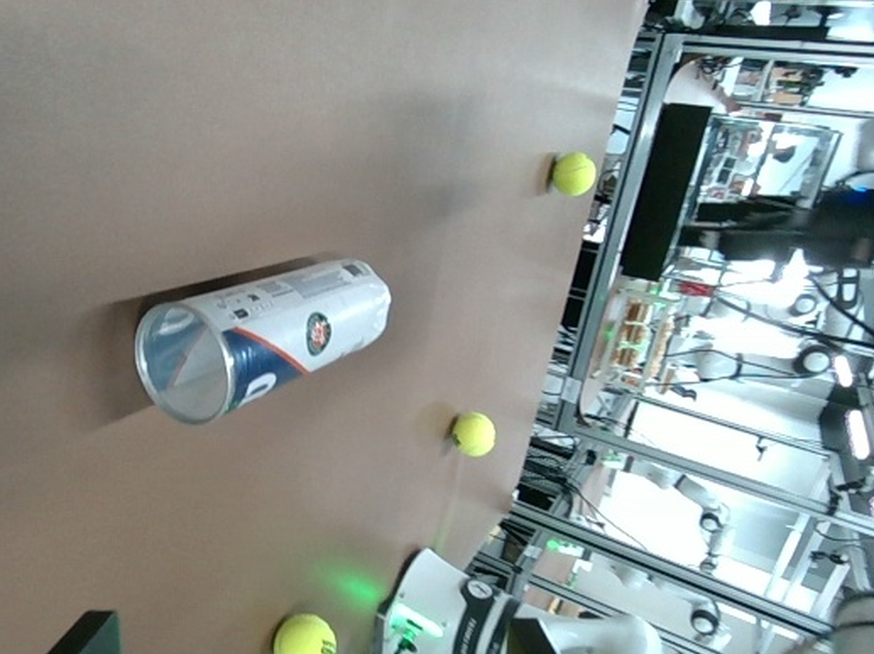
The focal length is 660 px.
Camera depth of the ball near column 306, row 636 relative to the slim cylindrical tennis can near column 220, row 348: farther.
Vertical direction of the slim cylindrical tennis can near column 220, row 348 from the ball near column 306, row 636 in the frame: up
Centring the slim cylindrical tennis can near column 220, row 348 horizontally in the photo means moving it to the right.
